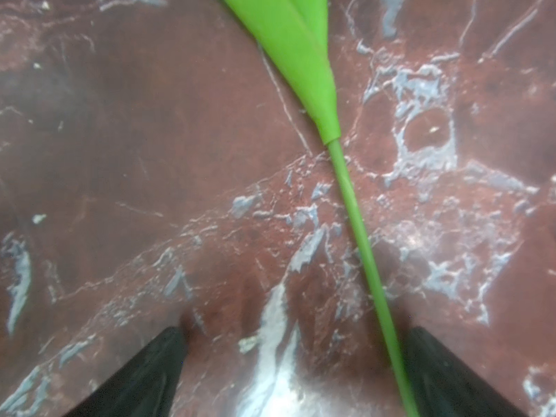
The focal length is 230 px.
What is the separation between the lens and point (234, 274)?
101 mm

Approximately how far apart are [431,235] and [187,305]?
10.7 centimetres

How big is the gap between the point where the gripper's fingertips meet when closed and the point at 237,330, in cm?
2.4

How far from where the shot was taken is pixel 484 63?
0.092 m

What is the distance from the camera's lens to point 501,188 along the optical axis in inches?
3.65

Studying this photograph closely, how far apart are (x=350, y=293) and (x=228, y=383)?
0.063m

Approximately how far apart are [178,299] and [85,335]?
0.042m

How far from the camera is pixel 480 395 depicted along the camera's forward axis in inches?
2.31

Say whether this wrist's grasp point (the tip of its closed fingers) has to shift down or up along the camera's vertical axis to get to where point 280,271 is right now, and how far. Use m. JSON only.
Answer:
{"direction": "up", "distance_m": 0.025}

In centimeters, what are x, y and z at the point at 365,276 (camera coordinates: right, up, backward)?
(3.7, -2.7, -9.8)

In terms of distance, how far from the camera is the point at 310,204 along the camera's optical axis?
98mm

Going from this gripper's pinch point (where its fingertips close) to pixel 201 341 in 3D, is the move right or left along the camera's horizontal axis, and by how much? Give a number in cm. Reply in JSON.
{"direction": "left", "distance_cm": 3.8}

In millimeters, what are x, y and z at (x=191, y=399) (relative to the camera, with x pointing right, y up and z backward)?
(-36, -75, -103)

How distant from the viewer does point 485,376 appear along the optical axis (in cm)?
9.4

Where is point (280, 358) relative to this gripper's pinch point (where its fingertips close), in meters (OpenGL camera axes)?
(-0.005, -0.010, -0.004)

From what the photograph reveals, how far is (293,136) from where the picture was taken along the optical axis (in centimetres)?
9.8

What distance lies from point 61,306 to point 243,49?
0.417 feet

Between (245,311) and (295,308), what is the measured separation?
0.021 m

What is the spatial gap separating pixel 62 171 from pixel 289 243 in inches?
3.95

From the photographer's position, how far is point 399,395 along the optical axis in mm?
97

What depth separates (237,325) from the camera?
0.331ft

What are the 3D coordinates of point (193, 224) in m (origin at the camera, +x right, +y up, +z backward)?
(-0.035, -0.006, -0.101)
